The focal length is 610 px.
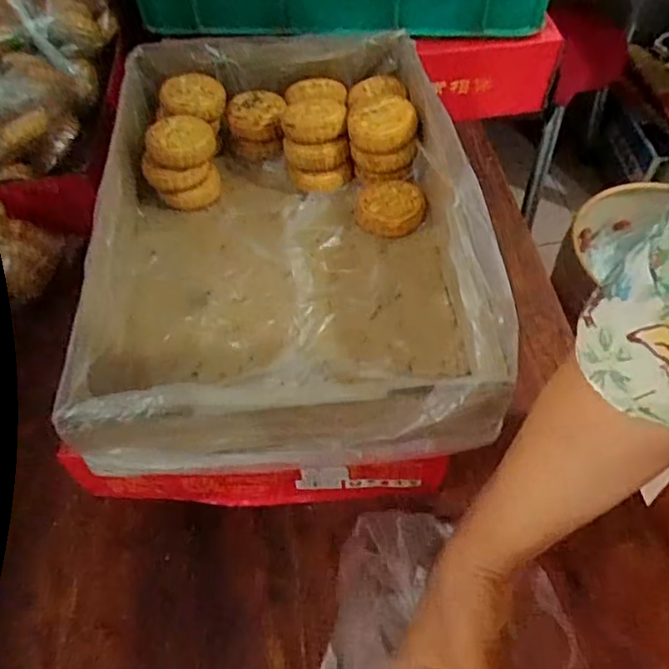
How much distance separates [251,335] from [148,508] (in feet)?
0.582

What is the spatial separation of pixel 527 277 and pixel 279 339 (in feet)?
1.020

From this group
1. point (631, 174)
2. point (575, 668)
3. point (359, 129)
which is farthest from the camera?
point (631, 174)

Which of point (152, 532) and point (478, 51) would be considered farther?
point (478, 51)

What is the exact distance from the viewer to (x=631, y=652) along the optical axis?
0.462 m

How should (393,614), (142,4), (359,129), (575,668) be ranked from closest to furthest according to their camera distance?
(575,668), (393,614), (359,129), (142,4)

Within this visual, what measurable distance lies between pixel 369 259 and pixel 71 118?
34.6 cm

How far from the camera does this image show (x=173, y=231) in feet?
1.922

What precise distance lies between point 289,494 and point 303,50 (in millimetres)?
440

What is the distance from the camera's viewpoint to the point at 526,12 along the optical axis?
2.337ft

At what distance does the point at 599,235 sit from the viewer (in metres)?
1.108

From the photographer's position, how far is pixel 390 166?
23.75 inches

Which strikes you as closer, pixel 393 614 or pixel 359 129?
pixel 393 614

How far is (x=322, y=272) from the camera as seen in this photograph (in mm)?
566

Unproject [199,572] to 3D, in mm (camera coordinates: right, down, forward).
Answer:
(-110, 193, 492)

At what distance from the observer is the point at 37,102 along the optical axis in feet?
1.853

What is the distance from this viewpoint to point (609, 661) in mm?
455

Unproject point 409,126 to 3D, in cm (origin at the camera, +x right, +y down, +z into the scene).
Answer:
(7.2, -19.9, 58.0)

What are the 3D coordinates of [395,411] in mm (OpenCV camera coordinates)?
(41, 52, 412)

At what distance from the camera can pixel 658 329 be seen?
1.028 ft

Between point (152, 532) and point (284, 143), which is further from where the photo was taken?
point (284, 143)

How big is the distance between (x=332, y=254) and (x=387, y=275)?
0.195 feet

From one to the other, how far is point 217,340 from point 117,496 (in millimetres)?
164
